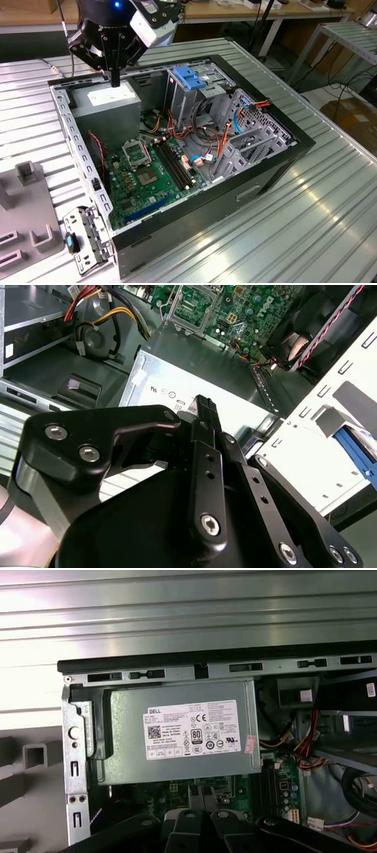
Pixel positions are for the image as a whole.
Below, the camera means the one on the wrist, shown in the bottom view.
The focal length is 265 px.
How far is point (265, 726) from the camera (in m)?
0.366
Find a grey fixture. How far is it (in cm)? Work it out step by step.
Pixel: (0, 753)
Opposite edges: (2, 737), (5, 765)
Apparent size = √((5 - 2)² + (765 - 737)²) = 28 px
Actual size ≈ 3.7 cm
Distance from the camera = focal length · actual size / apparent size = 265 · 3.7 / 28 = 35.0 cm
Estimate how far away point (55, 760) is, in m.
0.340
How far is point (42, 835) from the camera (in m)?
0.354
